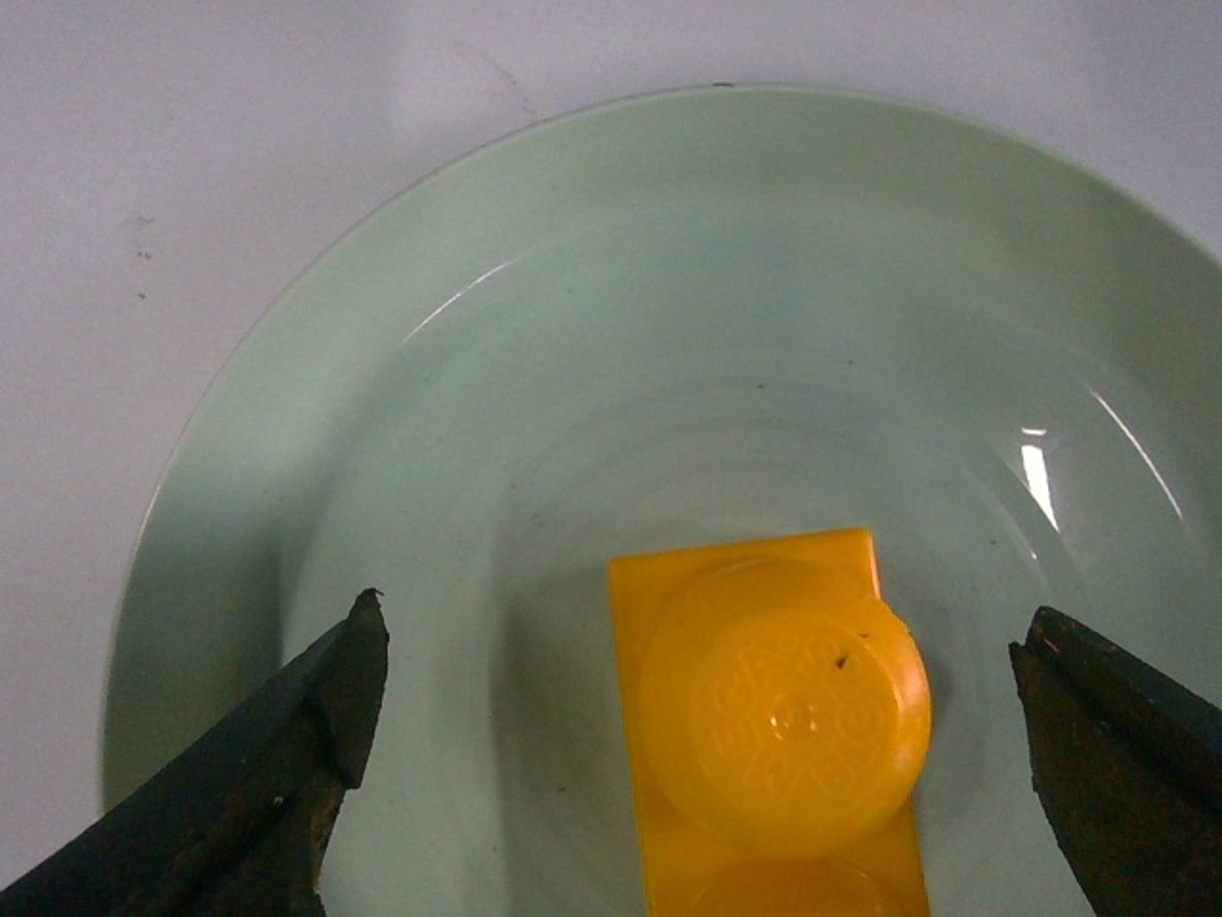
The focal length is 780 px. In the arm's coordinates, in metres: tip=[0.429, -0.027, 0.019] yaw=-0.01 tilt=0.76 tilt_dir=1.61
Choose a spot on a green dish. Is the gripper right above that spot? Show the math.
Green dish: pixel (701, 316)
Where the gripper would land: (694, 651)
Error right in the picture ≈ 0.003 m
Error up in the picture ≈ 0.054 m
Picture right, in the arm's axes = (cos(yaw), sin(yaw)) = (cos(-0.01), sin(-0.01)) = (1.000, -0.010)
Picture up, in the arm's axes = (-sin(yaw), cos(yaw)) = (0.010, 1.000)
Move = error right × picture right + error up × picture up = 0.003 × (1.000, -0.010) + 0.054 × (0.010, 1.000) = (0.004, 0.054) m
Goal = tip + move = (0.429, -0.027) + (0.004, 0.054) = (0.433, 0.027) m
Distance to move = √(0.004² + 0.054²) = 0.054 m
Lined up (within 0.02 m)? 0.054 ≥ 0.02, so no
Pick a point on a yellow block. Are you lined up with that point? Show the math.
Yellow block: pixel (774, 688)
Where the gripper would land: (694, 651)
Error right in the picture ≈ 0.006 m
Error up in the picture ≈ -0.004 m
Picture right, in the arm's axes = (cos(yaw), sin(yaw)) = (cos(-0.01), sin(-0.01)) = (1.000, -0.010)
Picture up, in the arm's axes = (-sin(yaw), cos(yaw)) = (0.010, 1.000)
Move = error right × picture right + error up × picture up = 0.006 × (1.000, -0.010) + (-0.004) × (0.010, 1.000) = (0.006, -0.004) m
Goal = tip + move = (0.429, -0.027) + (0.006, -0.004) = (0.435, -0.031) m
Distance to move = √(0.006² + (-0.004)²) = 0.007 m
Lined up (within 0.02 m)? 0.007 < 0.02, so yes
